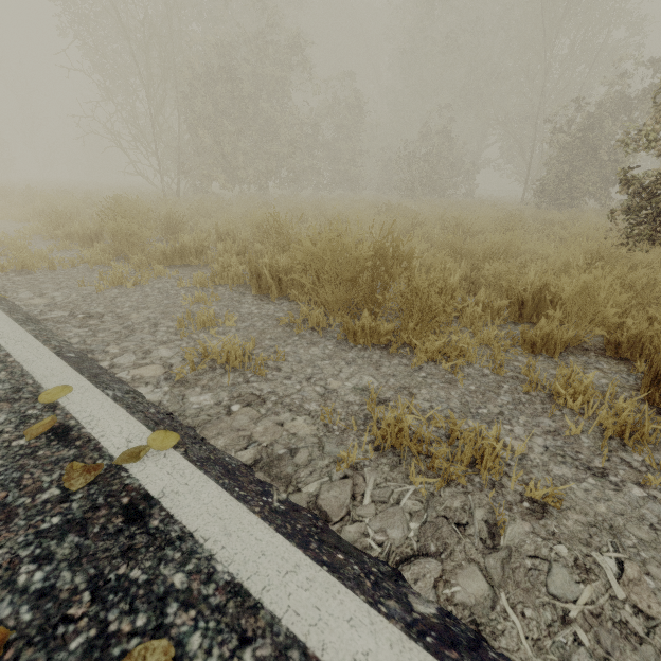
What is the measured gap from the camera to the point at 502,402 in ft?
6.31

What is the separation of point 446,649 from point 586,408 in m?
1.50

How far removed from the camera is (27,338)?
84.8 inches

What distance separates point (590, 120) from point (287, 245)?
1428cm

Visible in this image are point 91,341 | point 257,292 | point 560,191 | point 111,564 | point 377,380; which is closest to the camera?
point 111,564

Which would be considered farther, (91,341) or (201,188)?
(201,188)

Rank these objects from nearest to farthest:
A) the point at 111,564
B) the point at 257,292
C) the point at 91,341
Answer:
1. the point at 111,564
2. the point at 91,341
3. the point at 257,292

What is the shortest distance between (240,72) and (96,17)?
6942 mm

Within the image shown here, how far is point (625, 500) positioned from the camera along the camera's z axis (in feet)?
4.36

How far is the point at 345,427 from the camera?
5.53ft

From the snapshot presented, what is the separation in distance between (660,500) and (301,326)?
228 cm

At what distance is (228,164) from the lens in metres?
14.0

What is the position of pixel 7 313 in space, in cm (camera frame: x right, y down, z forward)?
(-244, -13, 258)

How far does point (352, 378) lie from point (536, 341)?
56.1 inches

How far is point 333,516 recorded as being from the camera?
3.91 feet

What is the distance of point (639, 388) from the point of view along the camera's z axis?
2097 mm

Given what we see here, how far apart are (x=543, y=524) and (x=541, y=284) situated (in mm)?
2389

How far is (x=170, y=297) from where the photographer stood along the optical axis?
3.45 metres

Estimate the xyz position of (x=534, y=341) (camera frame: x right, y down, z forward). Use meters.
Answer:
(1.49, 0.08, 2.46)

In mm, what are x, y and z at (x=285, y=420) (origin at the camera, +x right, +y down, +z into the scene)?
(-228, 455, 1713)

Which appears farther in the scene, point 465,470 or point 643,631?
point 465,470

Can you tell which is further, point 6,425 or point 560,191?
point 560,191

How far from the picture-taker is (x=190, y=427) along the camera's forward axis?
1.60 m
